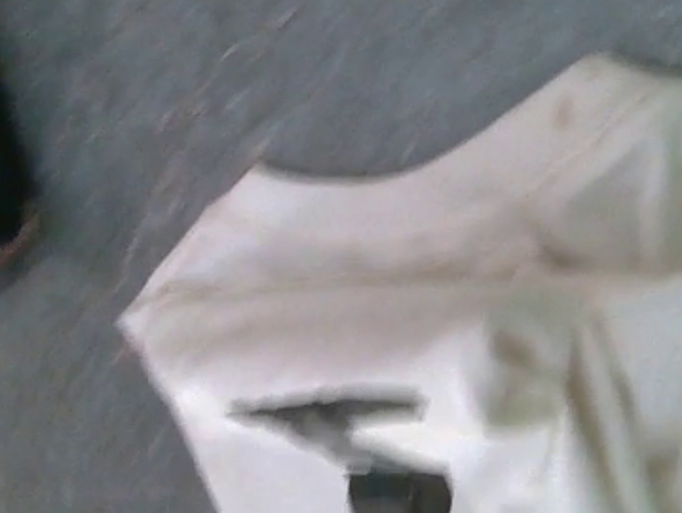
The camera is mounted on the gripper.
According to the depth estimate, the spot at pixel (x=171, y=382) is 290 millimetres from the camera.
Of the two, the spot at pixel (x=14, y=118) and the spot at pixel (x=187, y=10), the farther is the spot at pixel (x=14, y=118).
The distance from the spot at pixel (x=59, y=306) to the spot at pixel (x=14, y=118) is 106 millimetres.
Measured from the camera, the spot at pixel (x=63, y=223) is 406 millimetres away.
